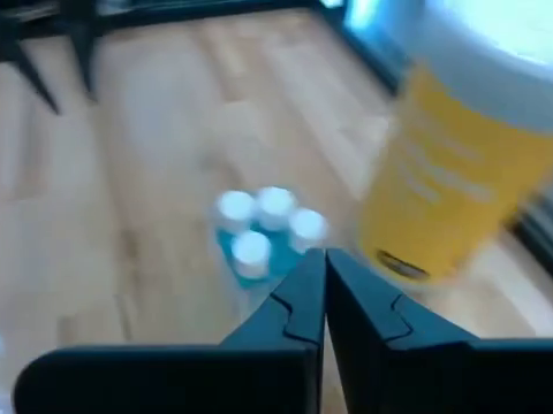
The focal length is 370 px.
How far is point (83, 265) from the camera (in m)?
0.305
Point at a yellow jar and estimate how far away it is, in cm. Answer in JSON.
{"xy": [535, 69], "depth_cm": 15.9}
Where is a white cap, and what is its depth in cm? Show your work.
Position in the image: (308, 223)
Opposite edges: (289, 230), (327, 230)
Span in the image = 327 - 289 = 38 px
Actual span: about 2.5 cm
Depth = focal length * actual span / span in the image = 370 * 2.5 / 38 = 24.3 cm
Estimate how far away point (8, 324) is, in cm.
27.1
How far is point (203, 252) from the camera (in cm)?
32.3
